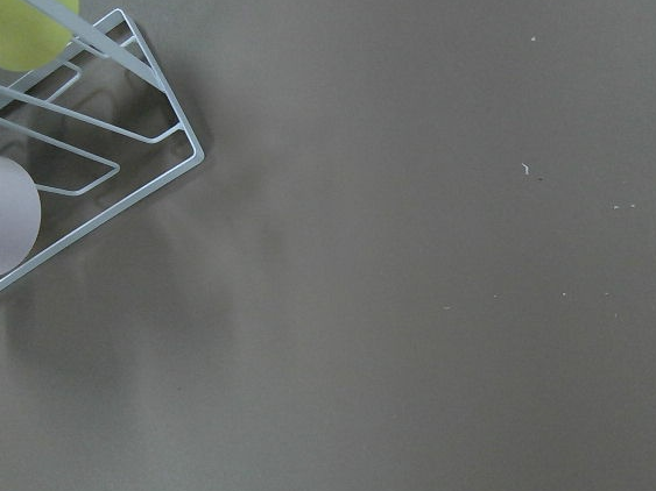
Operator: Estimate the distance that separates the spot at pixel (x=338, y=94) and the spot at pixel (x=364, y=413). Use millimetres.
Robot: 223 mm
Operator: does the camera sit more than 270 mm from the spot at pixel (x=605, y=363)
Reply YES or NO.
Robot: YES
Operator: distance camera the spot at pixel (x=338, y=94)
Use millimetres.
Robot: 386 mm
